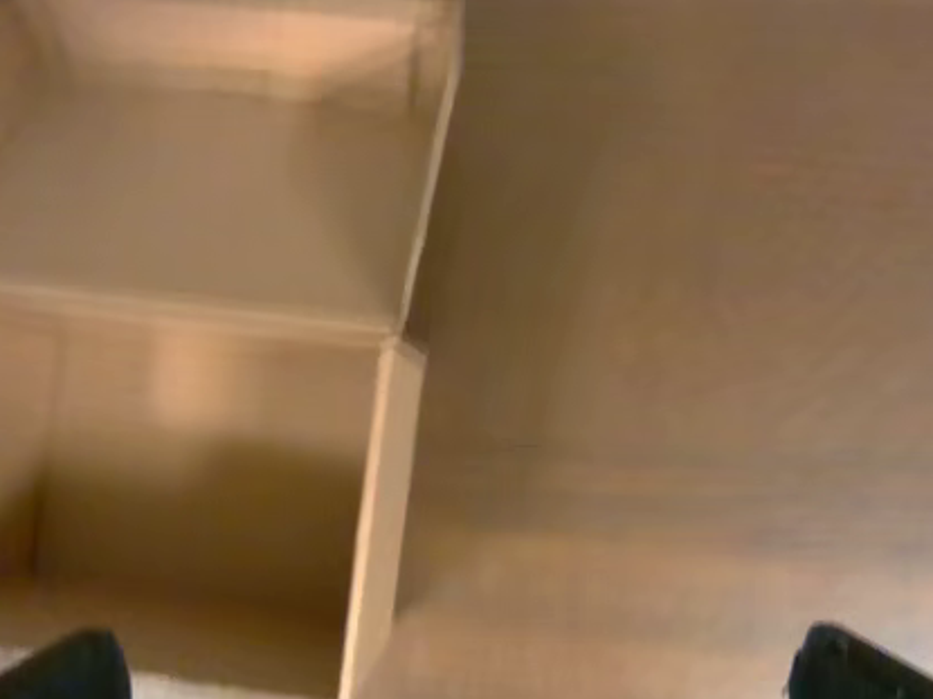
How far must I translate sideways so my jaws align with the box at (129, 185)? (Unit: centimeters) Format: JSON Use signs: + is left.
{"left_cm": 14}

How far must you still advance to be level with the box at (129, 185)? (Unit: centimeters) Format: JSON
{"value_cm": 24}

